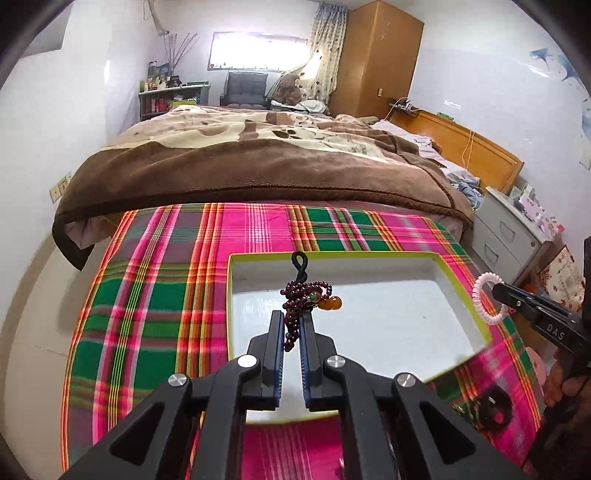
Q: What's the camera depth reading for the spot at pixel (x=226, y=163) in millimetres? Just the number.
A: 598
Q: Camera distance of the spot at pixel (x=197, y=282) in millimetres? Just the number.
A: 223
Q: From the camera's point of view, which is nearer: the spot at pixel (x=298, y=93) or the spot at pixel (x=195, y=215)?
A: spot at pixel (x=195, y=215)
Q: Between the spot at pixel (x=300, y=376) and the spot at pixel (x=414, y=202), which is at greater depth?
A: spot at pixel (x=414, y=202)
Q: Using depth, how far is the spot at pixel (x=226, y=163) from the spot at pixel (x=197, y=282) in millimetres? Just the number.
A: 489
